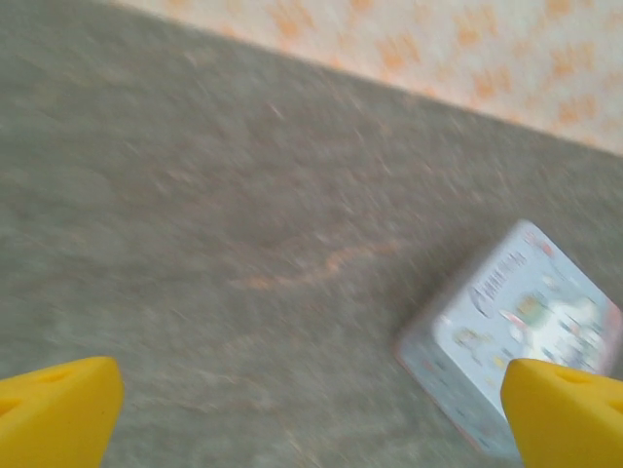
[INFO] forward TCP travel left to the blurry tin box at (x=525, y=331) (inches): 7.0
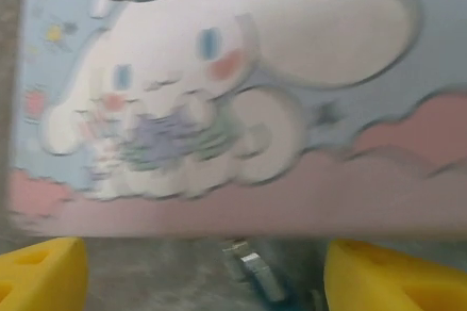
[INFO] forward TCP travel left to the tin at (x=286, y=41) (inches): 0.7
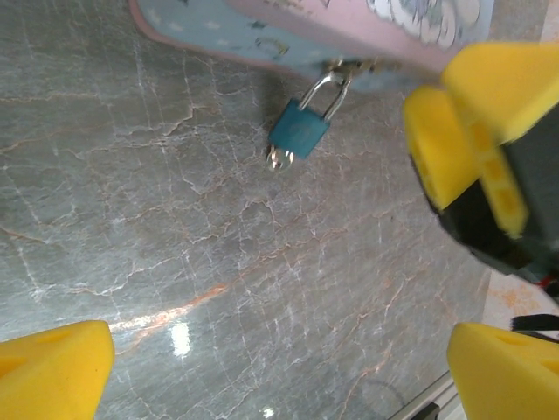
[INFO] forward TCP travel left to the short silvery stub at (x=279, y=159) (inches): 4.6
